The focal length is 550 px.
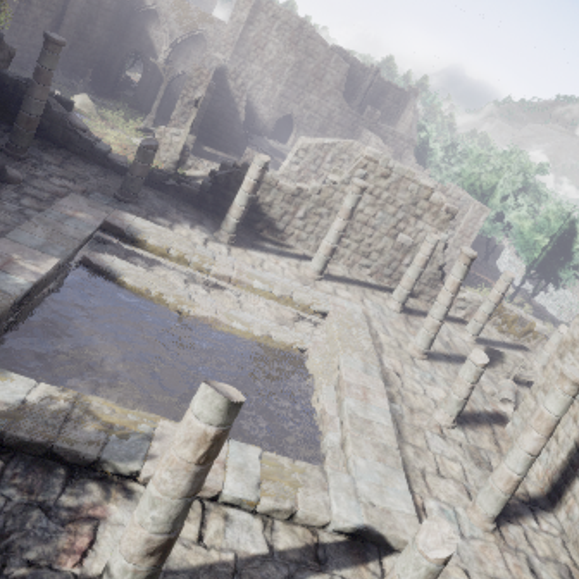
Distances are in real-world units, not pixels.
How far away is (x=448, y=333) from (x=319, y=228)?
680 cm

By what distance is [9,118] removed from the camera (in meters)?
21.0

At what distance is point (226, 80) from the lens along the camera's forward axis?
40.7 metres

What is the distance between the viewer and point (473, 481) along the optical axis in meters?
13.1

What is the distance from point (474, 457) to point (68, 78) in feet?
141

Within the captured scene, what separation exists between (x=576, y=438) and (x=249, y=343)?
888 centimetres

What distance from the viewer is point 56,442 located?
8.99m

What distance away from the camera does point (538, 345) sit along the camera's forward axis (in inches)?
987

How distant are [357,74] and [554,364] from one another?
5090cm

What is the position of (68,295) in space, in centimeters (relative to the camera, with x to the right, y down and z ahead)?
(-480, 7, 1351)

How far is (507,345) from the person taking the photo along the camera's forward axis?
23833 mm

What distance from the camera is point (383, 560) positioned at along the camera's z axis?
31.9 ft

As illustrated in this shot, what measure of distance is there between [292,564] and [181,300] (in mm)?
8351

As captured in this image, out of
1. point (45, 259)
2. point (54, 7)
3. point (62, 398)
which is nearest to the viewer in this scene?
point (62, 398)

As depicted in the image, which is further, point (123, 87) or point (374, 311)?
point (123, 87)

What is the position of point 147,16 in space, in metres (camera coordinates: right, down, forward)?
(-11.43, -22.85, 47.29)

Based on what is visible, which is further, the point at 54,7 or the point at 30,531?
the point at 54,7

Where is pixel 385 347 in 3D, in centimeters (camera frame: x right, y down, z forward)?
(317, 183, 1765)

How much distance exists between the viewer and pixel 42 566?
7577 millimetres

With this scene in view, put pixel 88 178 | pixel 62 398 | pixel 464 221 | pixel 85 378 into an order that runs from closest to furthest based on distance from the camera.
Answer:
1. pixel 62 398
2. pixel 85 378
3. pixel 88 178
4. pixel 464 221

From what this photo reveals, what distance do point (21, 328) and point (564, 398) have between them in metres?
10.8

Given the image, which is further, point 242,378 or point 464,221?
point 464,221

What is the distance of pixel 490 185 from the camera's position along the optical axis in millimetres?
44160
